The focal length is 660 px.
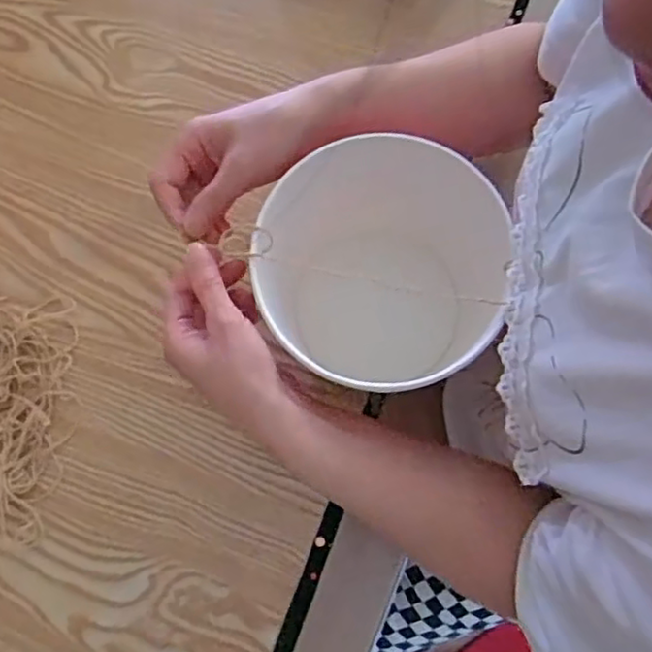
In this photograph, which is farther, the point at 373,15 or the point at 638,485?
the point at 373,15

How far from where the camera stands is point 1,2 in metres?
0.607

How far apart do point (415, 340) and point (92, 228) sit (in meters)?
0.288

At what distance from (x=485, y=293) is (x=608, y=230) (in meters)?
0.205

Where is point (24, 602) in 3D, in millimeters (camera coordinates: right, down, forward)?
(-222, 203, 488)

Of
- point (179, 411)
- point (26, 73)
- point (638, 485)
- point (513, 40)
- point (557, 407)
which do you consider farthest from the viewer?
point (26, 73)

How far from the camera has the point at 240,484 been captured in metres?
0.506

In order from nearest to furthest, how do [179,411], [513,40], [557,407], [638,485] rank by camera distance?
[638,485], [557,407], [513,40], [179,411]

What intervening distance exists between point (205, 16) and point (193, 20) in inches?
0.45

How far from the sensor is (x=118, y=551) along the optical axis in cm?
49.5

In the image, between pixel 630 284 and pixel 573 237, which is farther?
pixel 573 237

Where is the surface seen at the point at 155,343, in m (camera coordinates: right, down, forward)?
(-0.138, 0.015, 0.537)

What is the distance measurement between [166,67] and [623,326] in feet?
1.546

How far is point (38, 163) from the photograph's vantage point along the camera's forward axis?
22.57 inches

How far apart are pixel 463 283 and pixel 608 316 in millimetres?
227

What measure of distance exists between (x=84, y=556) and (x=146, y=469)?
76 millimetres

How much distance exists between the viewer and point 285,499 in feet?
1.654

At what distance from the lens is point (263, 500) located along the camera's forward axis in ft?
1.652

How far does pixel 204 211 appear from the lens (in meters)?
0.417

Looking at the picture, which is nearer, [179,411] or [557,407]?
[557,407]

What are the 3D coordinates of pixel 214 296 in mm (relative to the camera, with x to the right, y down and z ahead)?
(-67, -18, 398)

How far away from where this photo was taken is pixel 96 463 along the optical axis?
1.673ft

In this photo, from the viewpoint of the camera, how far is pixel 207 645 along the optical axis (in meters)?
0.481
